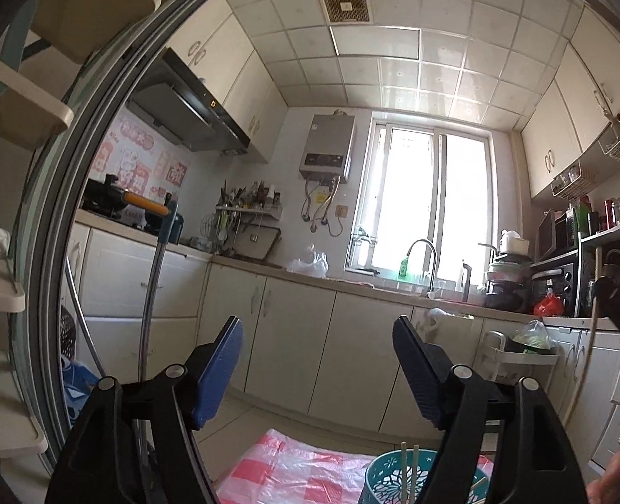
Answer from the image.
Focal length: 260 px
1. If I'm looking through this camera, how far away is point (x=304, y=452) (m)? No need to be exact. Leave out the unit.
0.38
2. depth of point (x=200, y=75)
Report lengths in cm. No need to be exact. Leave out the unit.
113
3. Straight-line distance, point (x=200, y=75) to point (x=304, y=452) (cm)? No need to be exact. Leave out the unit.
171
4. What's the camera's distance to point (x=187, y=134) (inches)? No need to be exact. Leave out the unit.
55
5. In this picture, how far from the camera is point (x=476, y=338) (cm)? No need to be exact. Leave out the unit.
99
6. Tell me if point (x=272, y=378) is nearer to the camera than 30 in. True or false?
False
